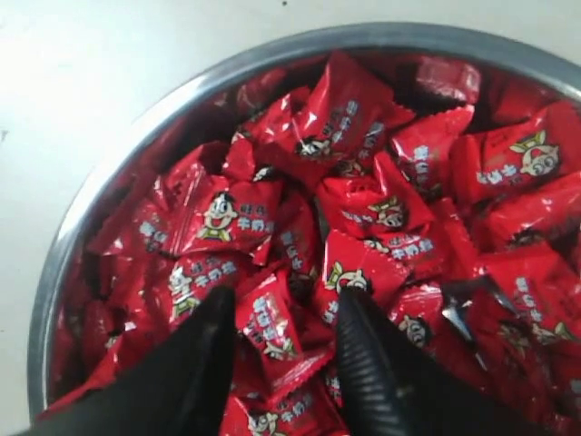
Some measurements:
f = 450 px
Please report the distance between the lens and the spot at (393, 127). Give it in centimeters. Close to 15.6 cm.
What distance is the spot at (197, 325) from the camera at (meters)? Around 0.093 m.
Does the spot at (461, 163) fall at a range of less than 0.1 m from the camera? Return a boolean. false
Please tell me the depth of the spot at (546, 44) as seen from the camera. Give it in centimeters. 16.2 cm.
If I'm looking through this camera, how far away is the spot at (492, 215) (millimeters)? 149 mm from the camera.
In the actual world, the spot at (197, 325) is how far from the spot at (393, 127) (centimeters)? It comes to 9.8 cm.
